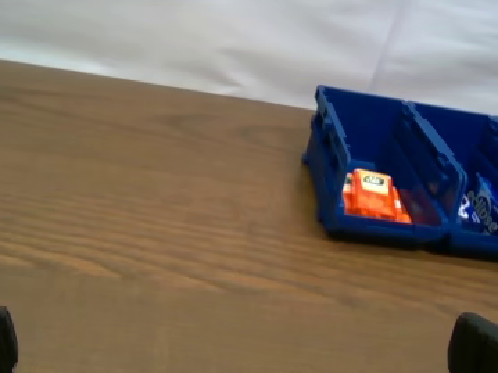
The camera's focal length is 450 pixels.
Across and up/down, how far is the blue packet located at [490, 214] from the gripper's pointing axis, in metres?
right 0.223; down 0.139

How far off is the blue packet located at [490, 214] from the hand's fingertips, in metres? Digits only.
0.390

